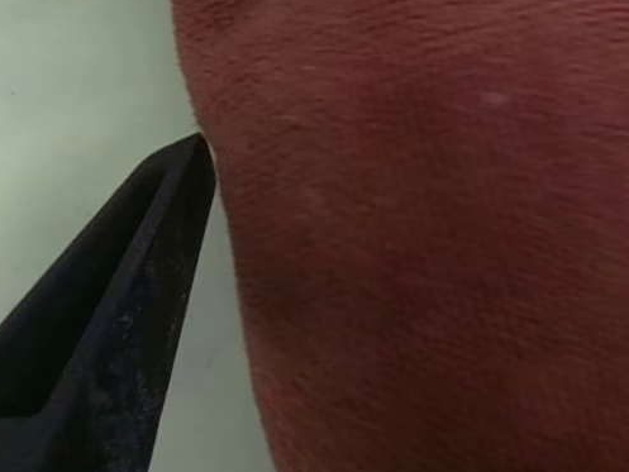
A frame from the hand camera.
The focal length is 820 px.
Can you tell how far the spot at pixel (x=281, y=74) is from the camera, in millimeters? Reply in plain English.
The spot at pixel (x=281, y=74) is at a depth of 96 millimeters.
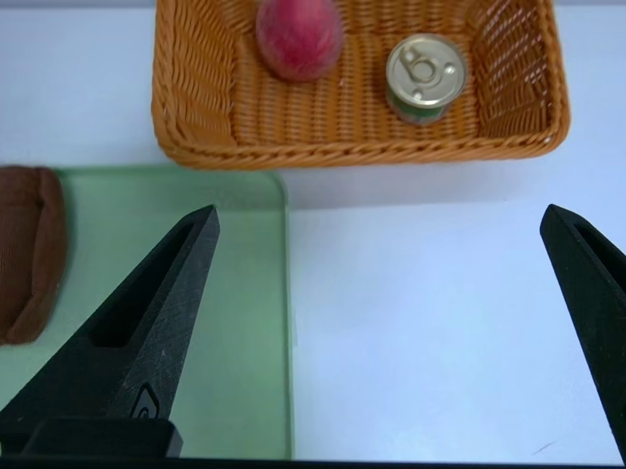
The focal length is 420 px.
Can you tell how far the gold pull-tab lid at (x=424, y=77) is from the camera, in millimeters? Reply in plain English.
The gold pull-tab lid at (x=424, y=77) is at a depth of 341 millimeters.
